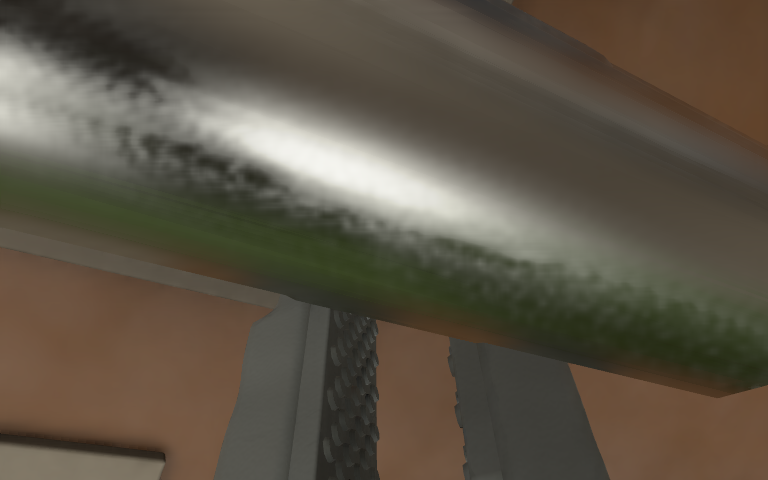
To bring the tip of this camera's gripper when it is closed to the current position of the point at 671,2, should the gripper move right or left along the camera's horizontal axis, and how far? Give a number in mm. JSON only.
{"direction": "right", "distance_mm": 70}

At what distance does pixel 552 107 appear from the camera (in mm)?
26

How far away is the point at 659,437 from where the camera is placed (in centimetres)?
22.7

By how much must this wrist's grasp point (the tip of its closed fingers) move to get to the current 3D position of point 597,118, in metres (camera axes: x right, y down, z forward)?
(0.006, 0.005, -0.119)

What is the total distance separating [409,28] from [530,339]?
16 millimetres

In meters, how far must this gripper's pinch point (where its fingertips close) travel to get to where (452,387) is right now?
0.068

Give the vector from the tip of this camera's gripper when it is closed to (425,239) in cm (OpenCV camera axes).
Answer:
(-0.1, 1.0, -12.1)

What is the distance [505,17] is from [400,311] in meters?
0.013

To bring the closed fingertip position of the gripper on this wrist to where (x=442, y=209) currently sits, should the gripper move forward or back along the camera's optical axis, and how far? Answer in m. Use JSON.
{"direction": "back", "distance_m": 0.121}

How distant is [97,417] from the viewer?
0.501ft

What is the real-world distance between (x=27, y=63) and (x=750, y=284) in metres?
0.031

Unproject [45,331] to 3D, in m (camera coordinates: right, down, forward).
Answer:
(-0.072, 0.020, 0.142)

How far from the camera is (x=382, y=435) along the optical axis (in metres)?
0.184

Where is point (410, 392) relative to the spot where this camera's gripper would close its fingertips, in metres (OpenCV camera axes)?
(0.004, 0.052, 0.036)

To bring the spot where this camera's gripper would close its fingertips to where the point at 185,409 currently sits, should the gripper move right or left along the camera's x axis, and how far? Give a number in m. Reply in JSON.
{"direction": "left", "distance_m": 0.051}

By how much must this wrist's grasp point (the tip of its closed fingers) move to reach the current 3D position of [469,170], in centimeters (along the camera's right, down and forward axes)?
(0.0, 0.7, -12.2)

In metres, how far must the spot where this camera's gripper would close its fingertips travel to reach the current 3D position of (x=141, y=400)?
0.077

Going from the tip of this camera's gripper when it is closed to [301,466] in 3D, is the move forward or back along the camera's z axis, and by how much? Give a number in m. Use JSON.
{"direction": "back", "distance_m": 0.070}

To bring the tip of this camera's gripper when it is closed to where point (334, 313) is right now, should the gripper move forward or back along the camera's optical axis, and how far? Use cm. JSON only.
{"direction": "back", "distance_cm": 4.5}

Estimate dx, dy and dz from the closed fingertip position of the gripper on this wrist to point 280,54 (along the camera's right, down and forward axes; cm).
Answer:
(-0.6, 0.4, -12.5)
